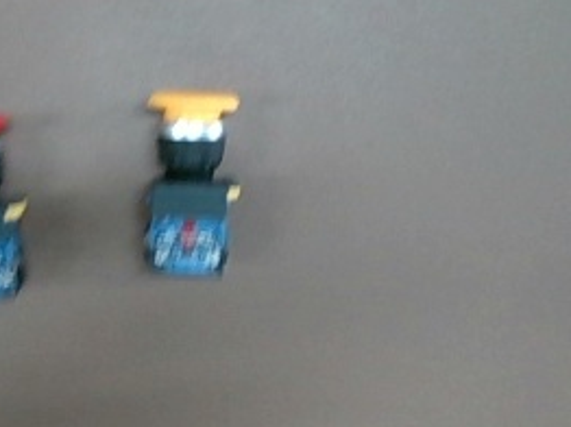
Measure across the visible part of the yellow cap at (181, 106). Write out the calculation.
Actual span ≈ 3.7 cm
Edges: (149, 106), (236, 106)
Apparent span = 236 − 149 = 87 px
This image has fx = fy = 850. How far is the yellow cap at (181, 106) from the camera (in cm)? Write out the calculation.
Distance = focal length × actual span ÷ apparent span = 850 × 3.7 ÷ 87 = 36.1 cm
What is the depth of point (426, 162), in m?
0.393
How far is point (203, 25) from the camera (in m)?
0.376
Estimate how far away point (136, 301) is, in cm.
40.0
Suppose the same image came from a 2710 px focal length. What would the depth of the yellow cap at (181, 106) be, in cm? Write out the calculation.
Distance = focal length × actual span ÷ apparent span = 2710 × 3.7 ÷ 87 = 115.3 cm
